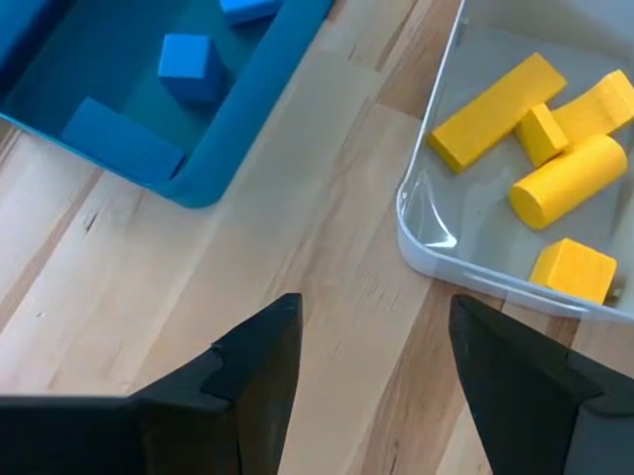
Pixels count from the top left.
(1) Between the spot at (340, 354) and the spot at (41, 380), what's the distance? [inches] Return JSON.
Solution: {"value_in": 7}
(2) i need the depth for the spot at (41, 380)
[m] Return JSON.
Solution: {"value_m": 0.26}
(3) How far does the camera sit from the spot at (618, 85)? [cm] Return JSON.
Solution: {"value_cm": 24}
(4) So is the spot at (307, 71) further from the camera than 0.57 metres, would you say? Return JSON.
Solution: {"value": false}
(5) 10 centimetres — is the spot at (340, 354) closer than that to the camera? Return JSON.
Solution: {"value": false}
